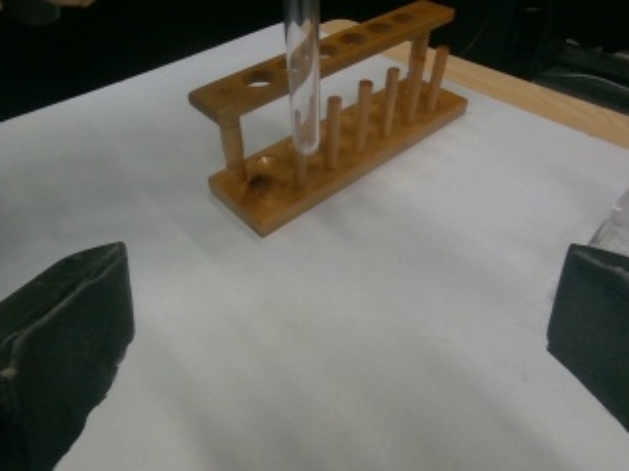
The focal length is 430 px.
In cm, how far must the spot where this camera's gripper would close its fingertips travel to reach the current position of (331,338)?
13.8

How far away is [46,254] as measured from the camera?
0.938 ft

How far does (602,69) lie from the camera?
5.851ft

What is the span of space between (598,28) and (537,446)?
2218 mm

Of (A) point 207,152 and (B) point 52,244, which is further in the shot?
(A) point 207,152

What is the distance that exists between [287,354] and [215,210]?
0.131 m

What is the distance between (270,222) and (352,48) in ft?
0.464

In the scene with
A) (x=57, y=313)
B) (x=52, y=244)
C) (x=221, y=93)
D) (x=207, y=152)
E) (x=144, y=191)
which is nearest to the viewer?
(x=57, y=313)

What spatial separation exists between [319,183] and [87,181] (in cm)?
19.2

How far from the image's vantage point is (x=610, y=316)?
7.4cm

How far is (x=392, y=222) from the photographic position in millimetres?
305

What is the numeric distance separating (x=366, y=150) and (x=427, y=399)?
194mm

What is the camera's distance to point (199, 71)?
478 mm

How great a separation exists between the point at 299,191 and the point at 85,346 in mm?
243

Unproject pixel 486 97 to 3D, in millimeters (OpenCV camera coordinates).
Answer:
(169, -137, 426)

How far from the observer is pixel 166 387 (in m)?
0.221

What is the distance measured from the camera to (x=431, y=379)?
224 millimetres

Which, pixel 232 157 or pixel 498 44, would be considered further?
pixel 498 44

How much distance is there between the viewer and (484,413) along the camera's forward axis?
21.2 centimetres

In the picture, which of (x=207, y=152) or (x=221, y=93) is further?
(x=207, y=152)

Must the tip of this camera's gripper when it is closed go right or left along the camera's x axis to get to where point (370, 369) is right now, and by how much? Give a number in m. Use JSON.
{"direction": "right", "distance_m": 0.026}

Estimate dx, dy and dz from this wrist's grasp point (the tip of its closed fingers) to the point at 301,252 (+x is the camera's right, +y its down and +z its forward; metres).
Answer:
(-0.013, 0.005, 0.174)

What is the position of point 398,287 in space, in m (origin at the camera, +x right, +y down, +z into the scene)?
(0.051, 0.032, 0.266)

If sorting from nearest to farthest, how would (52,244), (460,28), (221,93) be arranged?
1. (221,93)
2. (52,244)
3. (460,28)

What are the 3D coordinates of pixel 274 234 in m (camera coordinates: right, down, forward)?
(-0.028, -0.001, 0.299)

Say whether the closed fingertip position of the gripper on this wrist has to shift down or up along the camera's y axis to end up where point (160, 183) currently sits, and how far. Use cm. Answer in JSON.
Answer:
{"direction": "up", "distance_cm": 4.8}

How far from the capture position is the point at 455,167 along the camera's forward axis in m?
0.348
